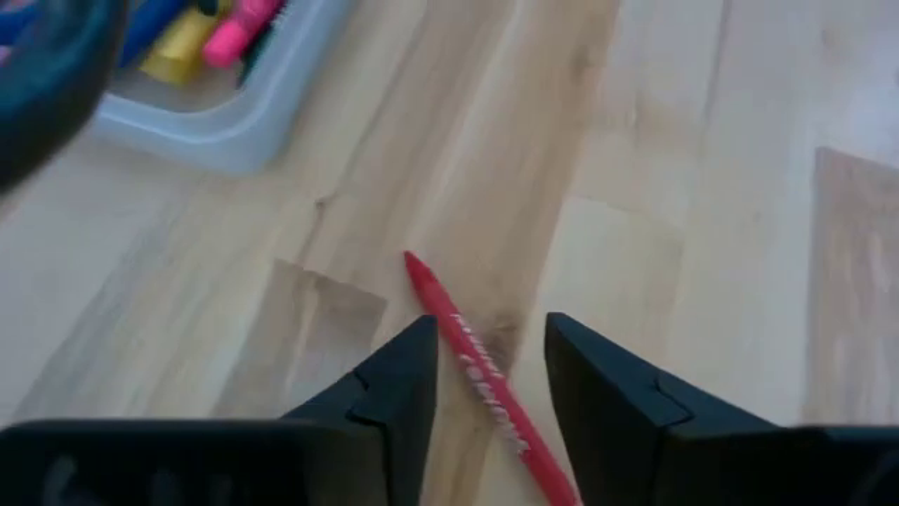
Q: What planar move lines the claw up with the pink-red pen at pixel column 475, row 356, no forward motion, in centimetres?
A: 0.3 cm to the left / 2.1 cm down
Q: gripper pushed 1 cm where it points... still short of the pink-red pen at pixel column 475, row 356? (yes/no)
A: Yes
